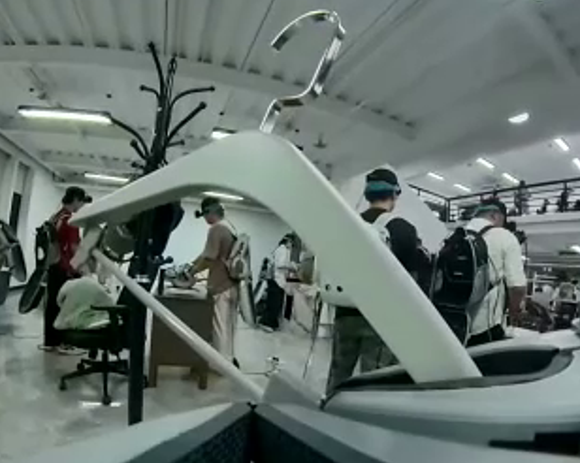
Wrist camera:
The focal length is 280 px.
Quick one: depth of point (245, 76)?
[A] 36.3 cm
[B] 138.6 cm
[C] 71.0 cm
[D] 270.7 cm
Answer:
D
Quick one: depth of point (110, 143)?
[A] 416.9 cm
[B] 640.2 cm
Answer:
A
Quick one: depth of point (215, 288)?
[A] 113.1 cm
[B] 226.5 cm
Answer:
B
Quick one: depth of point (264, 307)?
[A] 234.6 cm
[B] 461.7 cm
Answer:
B
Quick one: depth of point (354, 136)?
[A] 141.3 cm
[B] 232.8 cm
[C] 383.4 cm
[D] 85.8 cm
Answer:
C
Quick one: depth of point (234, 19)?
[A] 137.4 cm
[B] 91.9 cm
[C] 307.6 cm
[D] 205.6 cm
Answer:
D
